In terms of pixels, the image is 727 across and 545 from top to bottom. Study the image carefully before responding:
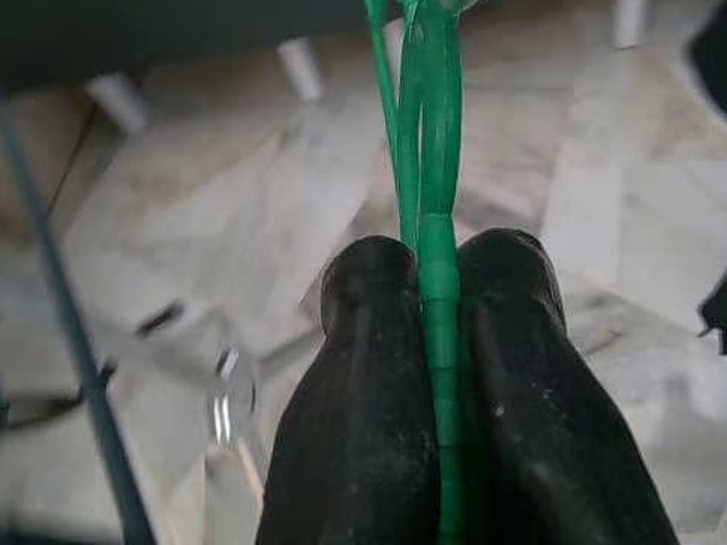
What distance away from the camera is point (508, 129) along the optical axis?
39.44 inches

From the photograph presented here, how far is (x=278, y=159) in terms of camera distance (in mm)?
1126

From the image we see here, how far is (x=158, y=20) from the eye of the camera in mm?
916

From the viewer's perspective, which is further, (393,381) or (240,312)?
(240,312)

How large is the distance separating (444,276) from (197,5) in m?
0.936

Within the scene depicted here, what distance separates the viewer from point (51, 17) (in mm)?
916

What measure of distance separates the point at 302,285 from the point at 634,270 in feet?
1.619

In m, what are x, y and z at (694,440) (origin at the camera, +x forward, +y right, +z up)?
(0.707, 0.392, -0.200)

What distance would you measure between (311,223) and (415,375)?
0.965 meters

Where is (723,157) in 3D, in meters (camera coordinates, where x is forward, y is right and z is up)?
(0.865, 0.531, 0.169)

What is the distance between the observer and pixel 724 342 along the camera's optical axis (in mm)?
665

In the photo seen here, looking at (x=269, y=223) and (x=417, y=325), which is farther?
(x=269, y=223)

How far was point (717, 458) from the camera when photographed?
0.690m

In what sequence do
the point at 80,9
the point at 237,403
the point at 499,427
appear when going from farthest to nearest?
the point at 80,9 > the point at 237,403 > the point at 499,427

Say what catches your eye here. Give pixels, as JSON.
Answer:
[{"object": "green hanger", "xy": [430, 186]}]

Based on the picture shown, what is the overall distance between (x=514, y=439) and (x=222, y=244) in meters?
1.031

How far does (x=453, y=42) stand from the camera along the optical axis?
0.287 feet

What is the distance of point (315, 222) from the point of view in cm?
102.0
